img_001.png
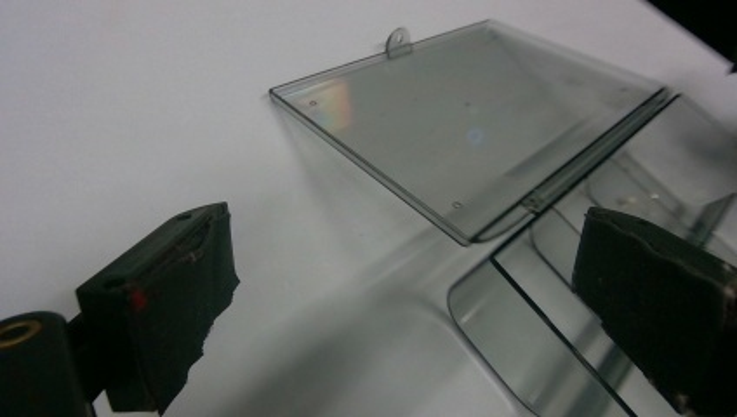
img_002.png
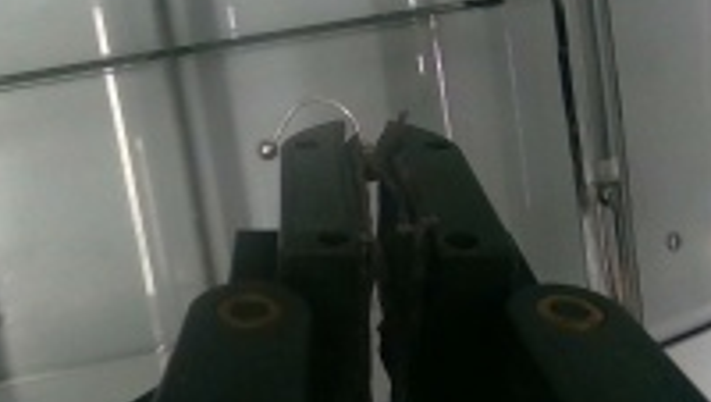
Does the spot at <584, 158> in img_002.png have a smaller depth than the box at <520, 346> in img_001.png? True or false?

true

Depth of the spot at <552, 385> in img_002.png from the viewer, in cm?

approximately 6.6 cm

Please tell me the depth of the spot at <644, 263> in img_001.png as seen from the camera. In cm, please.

approximately 7.3 cm

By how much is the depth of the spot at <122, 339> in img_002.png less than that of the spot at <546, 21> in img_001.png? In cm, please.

14.6 cm

